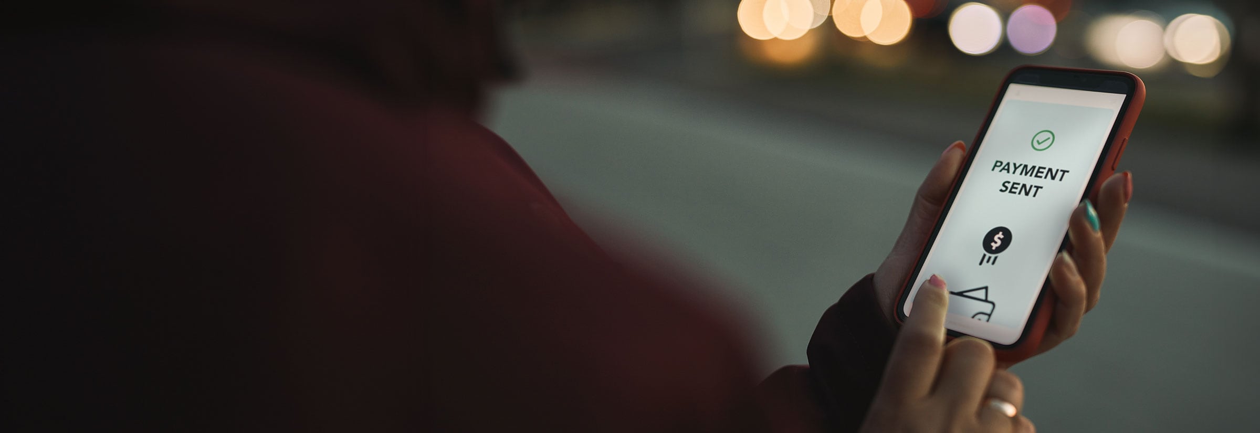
The red phone case: how wide? Roughly is fine. Reply in plain English. -> Around 0.06m across.
I'd like to know the distance between the red phone case at (1105,171) and the smartphone at (1025,200). Roughly is fine. Reply in plain English. -> Looks like 0.04m.
